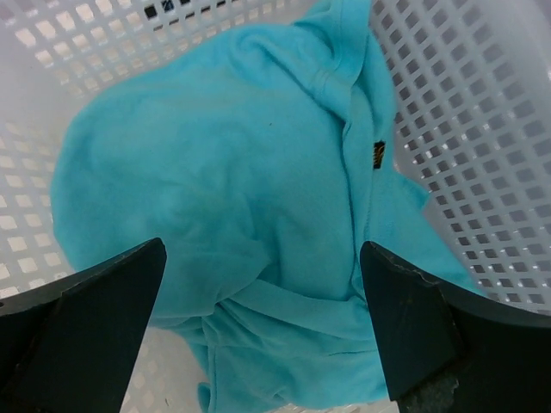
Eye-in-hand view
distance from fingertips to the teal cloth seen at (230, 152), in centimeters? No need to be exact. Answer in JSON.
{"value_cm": 7}
